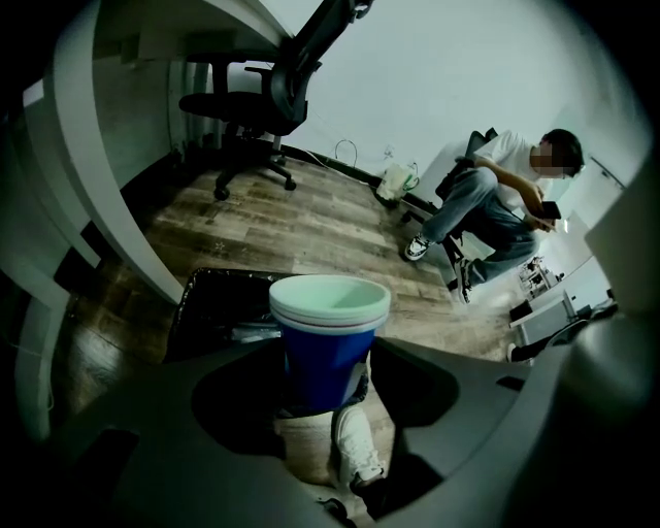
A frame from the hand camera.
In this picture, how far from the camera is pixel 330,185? About 108.4 centimeters.
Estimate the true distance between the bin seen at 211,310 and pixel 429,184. About 186.1 centimeters.
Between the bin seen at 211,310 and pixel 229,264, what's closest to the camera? The bin seen at 211,310.
